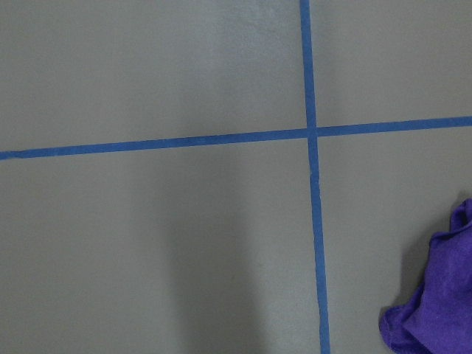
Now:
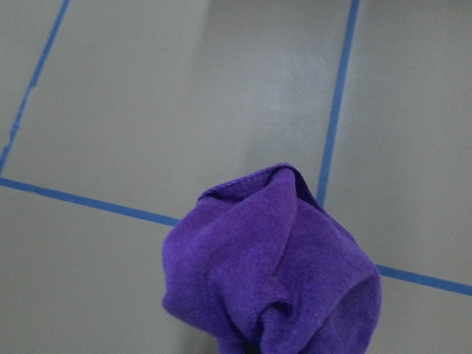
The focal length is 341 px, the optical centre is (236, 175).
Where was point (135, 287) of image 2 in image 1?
[151, 217]
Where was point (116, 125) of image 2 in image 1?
[73, 61]
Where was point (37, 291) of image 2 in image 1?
[58, 250]
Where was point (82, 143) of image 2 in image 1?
[44, 92]
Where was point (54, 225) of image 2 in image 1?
[48, 183]
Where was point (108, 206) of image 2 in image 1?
[96, 148]
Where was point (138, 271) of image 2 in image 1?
[149, 201]
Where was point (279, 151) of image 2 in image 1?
[253, 37]
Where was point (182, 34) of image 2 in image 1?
out of view
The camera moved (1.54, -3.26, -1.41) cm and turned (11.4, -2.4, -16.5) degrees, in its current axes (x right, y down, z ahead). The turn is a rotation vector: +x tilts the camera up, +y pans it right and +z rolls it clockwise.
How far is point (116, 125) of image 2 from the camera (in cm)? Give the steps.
In image 1: (73, 61)
Lens distortion: small
Corrected for the turn = (73, 61) rotated by (-11.4, 2.4, 16.5) degrees = (125, 97)
Disparity in y = 97 - 125 = -28 px
Pixels from centre = 97 - 175 = -78 px
Depth = (focal length * move down - pixels from centre * move ahead) / disparity = (341 * (-3.26) - (-78) * (-1.41)) / (-28) = (-1111.66 - 109.98) / (-28) = -1221.64 / (-28) = 43.6 cm
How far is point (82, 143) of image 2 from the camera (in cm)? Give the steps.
In image 1: (44, 92)
Lens distortion: small
Corrected for the turn = (44, 92) rotated by (-11.4, 2.4, 16.5) degrees = (90, 116)
Disparity in y = 116 - 143 = -27 px
Pixels from centre = 116 - 175 = -59 px
Depth = (focal length * move down - pixels from centre * move ahead) / disparity = (341 * (-3.26) - (-59) * (-1.41)) / (-27) = (-1111.66 - 83.19) / (-27) = -1194.85 / (-27) = 44.3 cm
